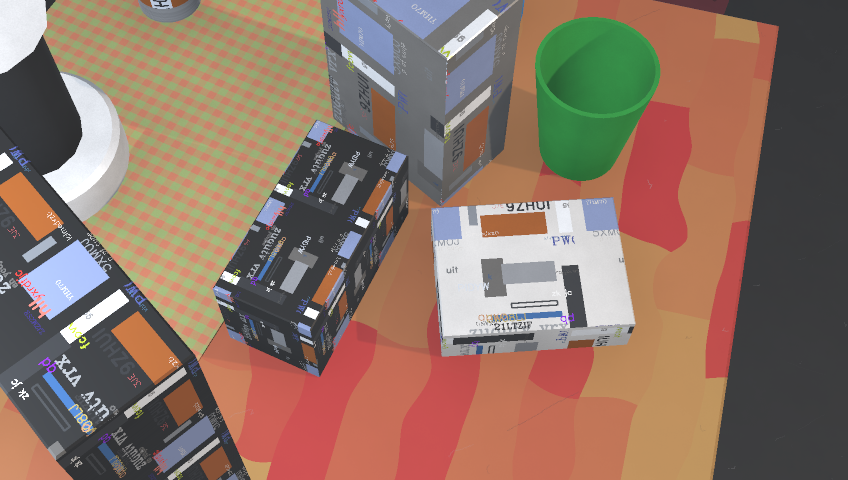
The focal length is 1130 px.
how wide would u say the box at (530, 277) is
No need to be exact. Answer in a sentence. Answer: Measured across, the box at (530, 277) comes to 12 centimetres.
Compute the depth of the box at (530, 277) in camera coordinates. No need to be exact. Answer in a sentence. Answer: The camera sees the box at (530, 277) at a depth of 68 centimetres.
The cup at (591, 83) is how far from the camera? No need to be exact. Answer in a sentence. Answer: Judging by eye, the cup at (591, 83) is 74 centimetres from the camera.
